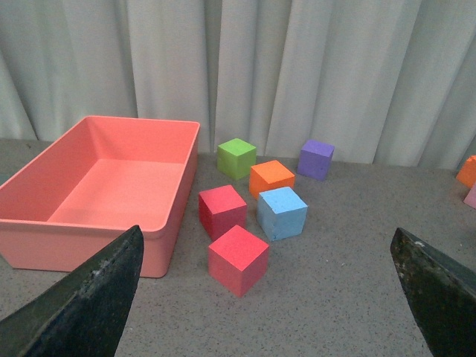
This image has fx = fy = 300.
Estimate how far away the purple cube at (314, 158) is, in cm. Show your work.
True size ≈ 7.7 cm
Edges: (310, 176), (319, 142)
Size in pixels = sqrt((319 - 310)^2 + (176 - 142)^2) = 35 px
Distance = focal length * true size / size in pixels = 300 * 7.7 / 35 = 66.0 cm
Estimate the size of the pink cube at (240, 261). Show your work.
True size ≈ 8.3 cm
Edges: (215, 241), (261, 277)
Size in pixels = sqrt((261 - 215)^2 + (277 - 241)^2) = 58 px
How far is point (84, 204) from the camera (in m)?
0.542
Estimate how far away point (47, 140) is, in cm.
75.5
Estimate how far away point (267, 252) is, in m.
0.405
